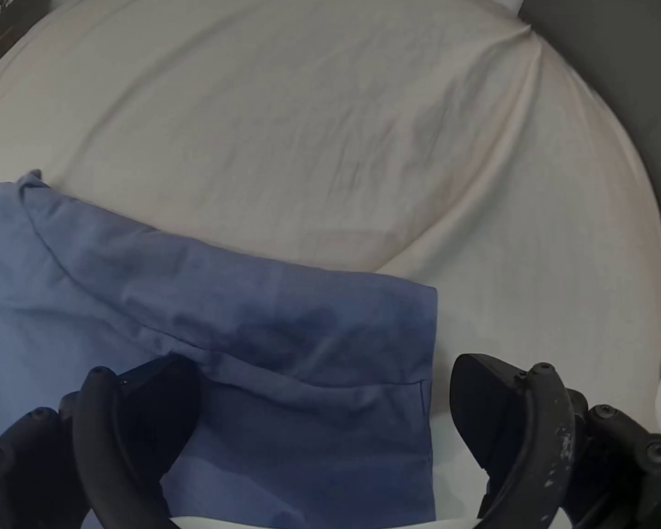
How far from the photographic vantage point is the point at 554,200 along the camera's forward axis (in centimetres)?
13.9

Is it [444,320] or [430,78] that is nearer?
[444,320]

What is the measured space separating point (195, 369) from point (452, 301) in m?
0.10

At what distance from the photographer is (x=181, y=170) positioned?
0.362 ft

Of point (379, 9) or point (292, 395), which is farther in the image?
point (379, 9)

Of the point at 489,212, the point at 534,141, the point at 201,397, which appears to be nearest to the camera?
the point at 201,397

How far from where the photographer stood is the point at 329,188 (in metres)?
0.12

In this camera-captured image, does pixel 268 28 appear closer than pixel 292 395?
No

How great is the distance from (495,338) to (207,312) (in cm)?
12.1

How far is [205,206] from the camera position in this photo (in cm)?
10.6

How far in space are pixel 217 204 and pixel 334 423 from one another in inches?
3.88

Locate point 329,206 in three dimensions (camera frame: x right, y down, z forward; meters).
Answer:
(-0.001, -0.026, 0.114)

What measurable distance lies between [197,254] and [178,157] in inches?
2.38

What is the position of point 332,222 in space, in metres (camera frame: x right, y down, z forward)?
(0.001, -0.018, 0.111)

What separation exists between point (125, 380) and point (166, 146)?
118mm

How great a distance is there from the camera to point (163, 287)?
0.08 m

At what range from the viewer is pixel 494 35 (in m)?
0.24

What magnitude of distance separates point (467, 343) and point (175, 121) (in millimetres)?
192

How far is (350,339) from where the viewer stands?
0.08 m

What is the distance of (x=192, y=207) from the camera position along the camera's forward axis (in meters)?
0.11

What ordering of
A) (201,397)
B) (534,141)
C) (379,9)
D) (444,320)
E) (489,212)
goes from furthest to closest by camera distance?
(379,9) → (534,141) → (489,212) → (444,320) → (201,397)

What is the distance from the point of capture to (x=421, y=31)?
0.19 metres

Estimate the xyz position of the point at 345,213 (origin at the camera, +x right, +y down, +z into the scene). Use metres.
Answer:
(0.007, -0.022, 0.114)
